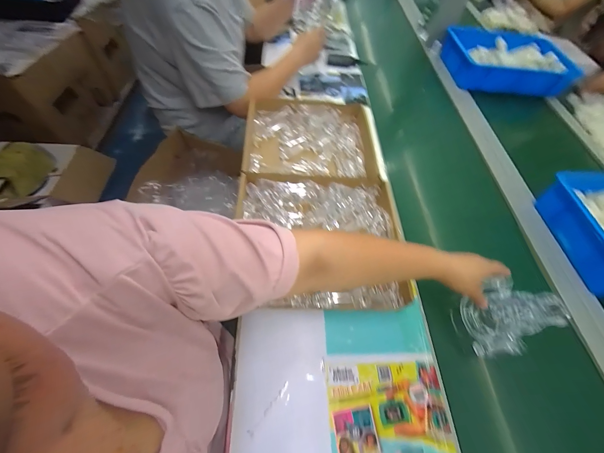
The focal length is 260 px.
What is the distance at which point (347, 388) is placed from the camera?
0.403 metres

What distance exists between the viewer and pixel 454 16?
3.382 ft

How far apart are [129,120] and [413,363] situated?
2009mm

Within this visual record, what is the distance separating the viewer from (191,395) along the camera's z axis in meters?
0.277

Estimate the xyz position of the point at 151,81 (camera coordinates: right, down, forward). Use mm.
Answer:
(-428, -412, 729)

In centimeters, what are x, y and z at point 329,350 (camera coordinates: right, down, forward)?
(4.7, 20.9, 43.4)

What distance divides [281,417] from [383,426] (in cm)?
15.2

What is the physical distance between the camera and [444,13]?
1.018 meters

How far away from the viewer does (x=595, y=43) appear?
114.1cm

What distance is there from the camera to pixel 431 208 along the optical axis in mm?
1542

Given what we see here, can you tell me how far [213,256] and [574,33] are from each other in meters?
2.074

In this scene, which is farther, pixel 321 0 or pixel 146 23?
pixel 321 0

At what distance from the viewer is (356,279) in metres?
0.360

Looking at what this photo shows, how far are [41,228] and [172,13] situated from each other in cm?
57.9

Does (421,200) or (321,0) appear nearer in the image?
(321,0)

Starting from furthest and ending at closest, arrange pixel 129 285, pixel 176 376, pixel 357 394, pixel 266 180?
1. pixel 266 180
2. pixel 357 394
3. pixel 176 376
4. pixel 129 285

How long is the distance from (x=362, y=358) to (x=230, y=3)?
104.0 centimetres

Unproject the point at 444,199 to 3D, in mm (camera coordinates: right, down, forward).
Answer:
(819, -155, 1478)

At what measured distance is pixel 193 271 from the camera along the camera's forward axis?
22.0 cm

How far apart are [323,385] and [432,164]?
1.388 metres

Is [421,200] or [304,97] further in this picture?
[421,200]

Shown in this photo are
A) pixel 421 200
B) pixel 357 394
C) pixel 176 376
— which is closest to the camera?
pixel 176 376

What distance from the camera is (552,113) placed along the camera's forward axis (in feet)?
2.937
